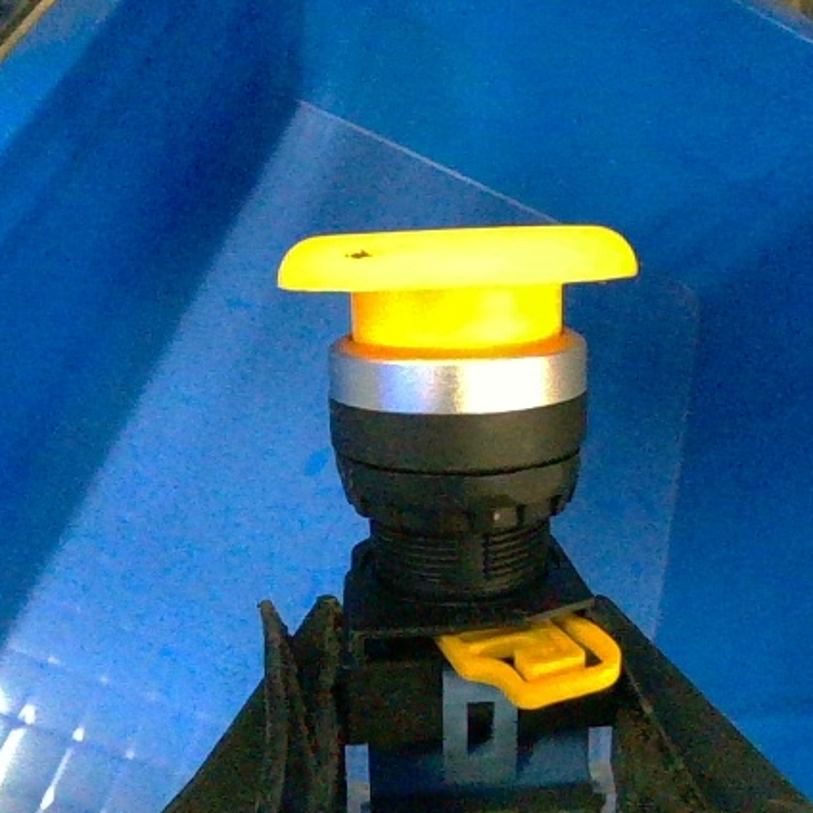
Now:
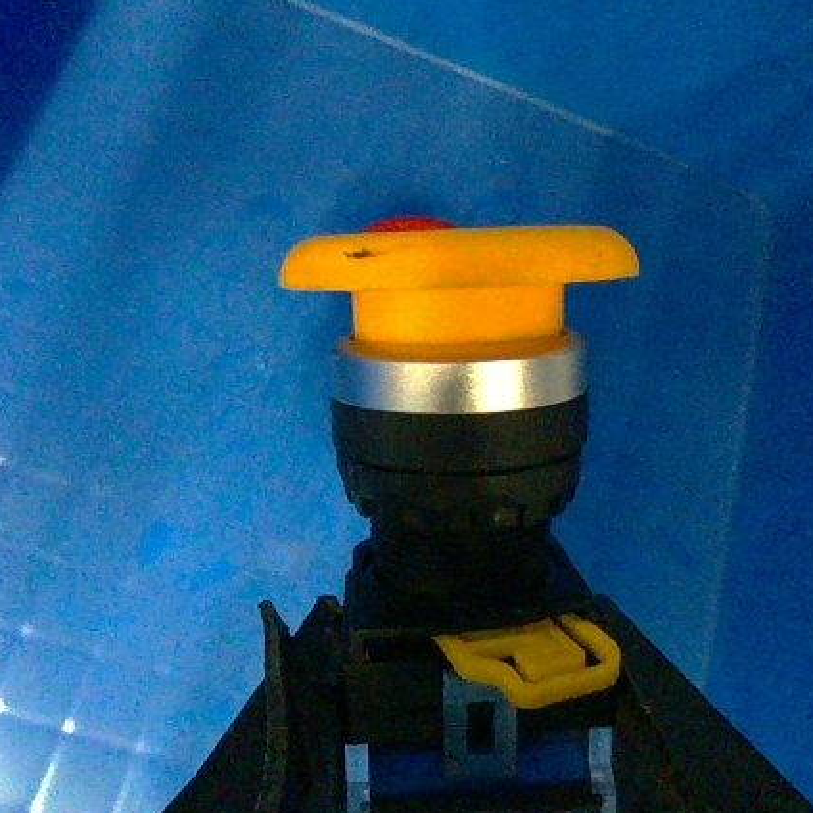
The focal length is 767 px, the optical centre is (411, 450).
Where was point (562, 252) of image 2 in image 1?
moved
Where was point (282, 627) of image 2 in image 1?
on the gripper
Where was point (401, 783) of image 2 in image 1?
moved
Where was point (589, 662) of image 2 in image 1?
on the gripper
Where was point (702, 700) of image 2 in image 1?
on the gripper
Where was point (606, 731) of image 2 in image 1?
on the gripper
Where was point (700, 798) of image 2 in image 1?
on the gripper
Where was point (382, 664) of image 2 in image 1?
on the gripper
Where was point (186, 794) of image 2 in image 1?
on the gripper
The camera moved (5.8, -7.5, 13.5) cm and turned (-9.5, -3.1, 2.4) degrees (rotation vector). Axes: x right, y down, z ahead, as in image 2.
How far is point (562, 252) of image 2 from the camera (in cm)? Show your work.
In image 1: it moved, so can't triangulate
Estimated depth ≈ 7.6 cm
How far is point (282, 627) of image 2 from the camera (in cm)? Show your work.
In image 1: it moves with the camera, so can't triangulate
Estimated depth ≈ 8.8 cm
